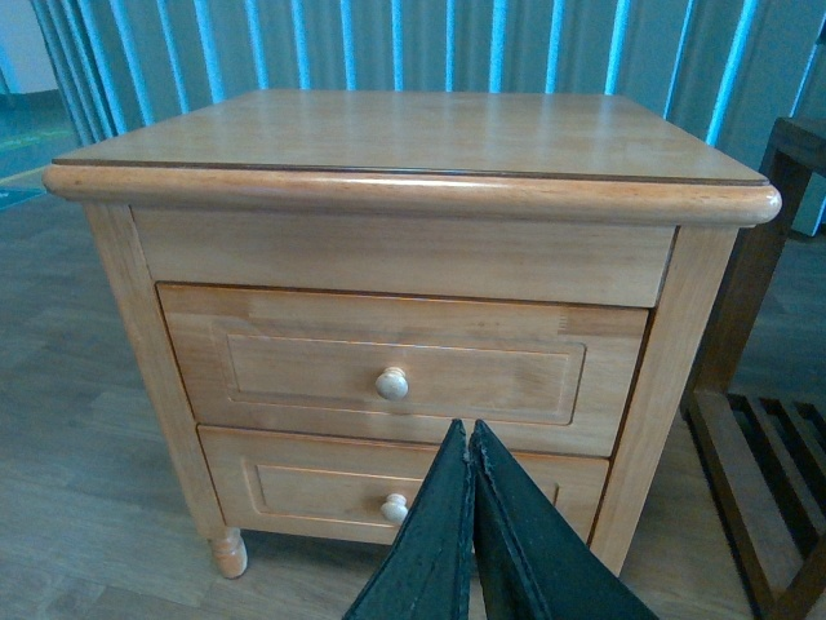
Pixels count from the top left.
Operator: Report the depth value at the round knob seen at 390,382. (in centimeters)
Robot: Its depth is about 39.5 centimeters.
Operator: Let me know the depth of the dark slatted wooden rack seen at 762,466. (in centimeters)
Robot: Estimated at 72.3 centimeters.
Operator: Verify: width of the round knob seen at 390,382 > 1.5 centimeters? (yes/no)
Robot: yes
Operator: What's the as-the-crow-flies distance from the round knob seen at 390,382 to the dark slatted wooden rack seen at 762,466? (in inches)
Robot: ~24.8 inches
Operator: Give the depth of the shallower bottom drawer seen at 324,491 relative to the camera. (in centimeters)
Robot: Somewhere near 50.3 centimeters.
